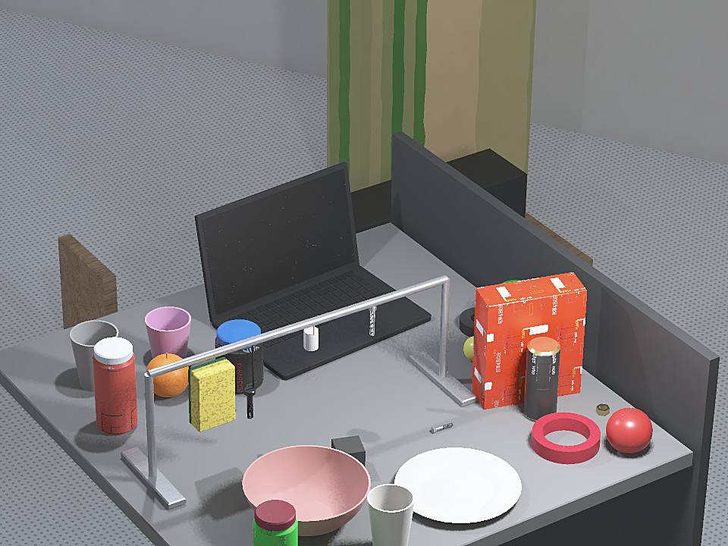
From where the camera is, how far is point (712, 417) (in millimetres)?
3940

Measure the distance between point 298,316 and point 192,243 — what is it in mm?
2073

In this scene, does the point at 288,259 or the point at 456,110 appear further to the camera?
the point at 456,110

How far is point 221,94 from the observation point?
7.005m

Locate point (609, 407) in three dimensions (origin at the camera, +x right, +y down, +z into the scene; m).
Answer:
(0.396, 0.217, 4.050)

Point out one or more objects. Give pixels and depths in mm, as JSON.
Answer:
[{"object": "box", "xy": [520, 324], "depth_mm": 3993}, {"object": "sponge", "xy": [211, 394], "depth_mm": 3828}]

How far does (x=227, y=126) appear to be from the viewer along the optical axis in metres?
6.845

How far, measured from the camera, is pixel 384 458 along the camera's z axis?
12.932 feet

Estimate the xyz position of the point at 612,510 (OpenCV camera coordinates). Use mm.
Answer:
(419, 401, 4231)

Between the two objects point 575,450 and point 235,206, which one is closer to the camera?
point 575,450

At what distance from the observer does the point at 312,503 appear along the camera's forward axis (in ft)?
12.571

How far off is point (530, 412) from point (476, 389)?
0.106 m

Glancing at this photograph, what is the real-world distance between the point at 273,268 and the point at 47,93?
2.833 meters

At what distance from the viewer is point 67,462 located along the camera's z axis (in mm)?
5504

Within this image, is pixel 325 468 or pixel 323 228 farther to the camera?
pixel 323 228

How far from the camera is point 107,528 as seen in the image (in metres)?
5.303

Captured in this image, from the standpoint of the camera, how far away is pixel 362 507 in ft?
12.570

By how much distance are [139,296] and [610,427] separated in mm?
2358
